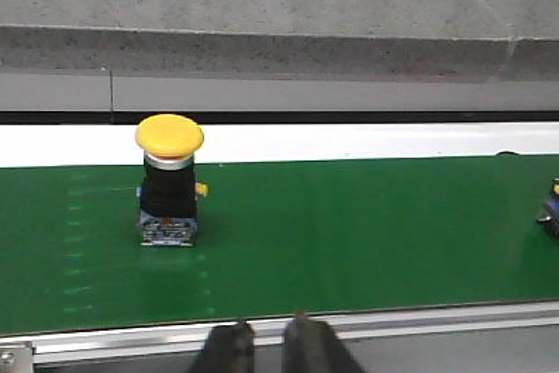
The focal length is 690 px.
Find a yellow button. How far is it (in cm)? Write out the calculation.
Location: (173, 137)
Endpoints: (135, 136), (203, 136)
Size in pixels = 203 − 135 = 68 px
Real size ≈ 3.7 cm
Depth = focal length × real size / size in pixels = 690 × 3.7 / 68 = 37.5 cm
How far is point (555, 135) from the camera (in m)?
0.71
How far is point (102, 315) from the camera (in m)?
0.37
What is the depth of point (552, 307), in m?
0.41
